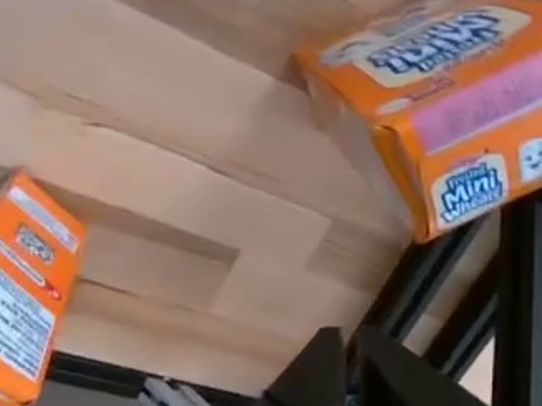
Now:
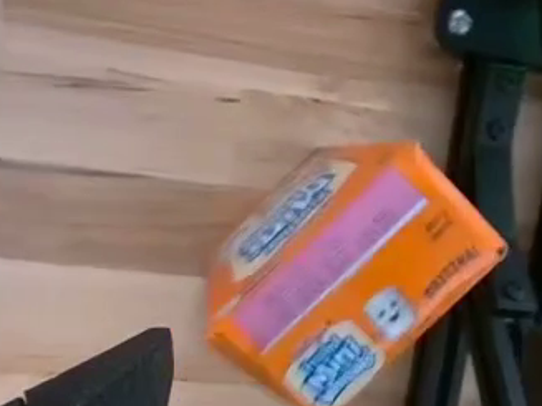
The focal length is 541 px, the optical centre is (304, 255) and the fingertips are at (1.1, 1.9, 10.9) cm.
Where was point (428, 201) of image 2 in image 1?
out of view
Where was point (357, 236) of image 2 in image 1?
out of view
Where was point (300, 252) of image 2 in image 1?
[486, 78]
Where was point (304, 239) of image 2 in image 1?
[481, 68]
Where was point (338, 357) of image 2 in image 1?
[477, 183]
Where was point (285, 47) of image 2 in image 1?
out of view
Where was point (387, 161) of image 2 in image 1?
out of view
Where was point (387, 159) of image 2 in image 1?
out of view
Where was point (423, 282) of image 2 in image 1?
out of view
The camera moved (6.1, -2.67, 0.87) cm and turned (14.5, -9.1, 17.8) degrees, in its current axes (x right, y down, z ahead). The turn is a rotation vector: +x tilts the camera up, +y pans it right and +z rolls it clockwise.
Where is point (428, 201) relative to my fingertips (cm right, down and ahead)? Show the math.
In image 1: out of view, so can't triangulate
Depth ≈ 13.3 cm
Right of the camera = (x - centre x) · depth / focal length = (428 - 304) · 13.3 / 541 = 3.0 cm
Down from the camera = (y - centre y) · depth / focal length = (201 - 255) · 13.3 / 541 = -1.3 cm
From the fingertips = (right, down, depth) - fingertips = (3.0, -1.3, 13.3) - (1.1, 1.9, 10.9) = (1.9, -3.2, 2.4) cm
Would closing now pinch that exact spot? no
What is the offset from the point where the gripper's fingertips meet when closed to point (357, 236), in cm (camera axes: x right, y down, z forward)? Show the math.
In image 1: out of view, so can't triangulate
Depth ≈ 13.4 cm
Right of the camera = (x - centre x) · depth / focal length = (357 - 304) · 13.4 / 541 = 1.3 cm
Down from the camera = (y - centre y) · depth / focal length = (236 - 255) · 13.4 / 541 = -0.5 cm
From the fingertips = (right, down, depth) - fingertips = (1.3, -0.5, 13.4) - (1.1, 1.9, 10.9) = (0.2, -2.4, 2.5) cm
Would closing now pinch that exact spot? no
